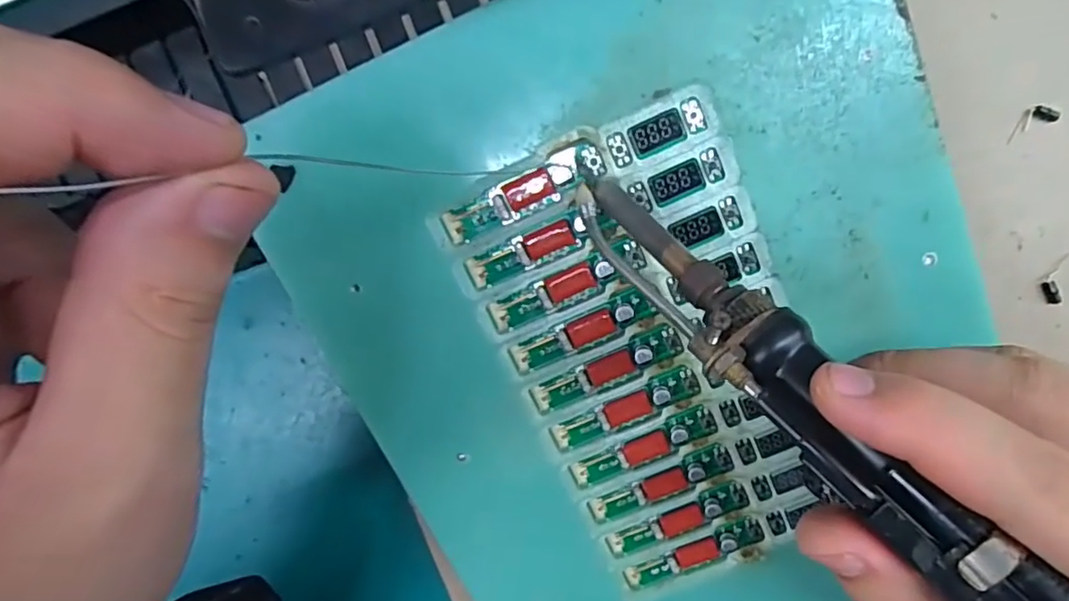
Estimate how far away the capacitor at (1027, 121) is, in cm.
22.8
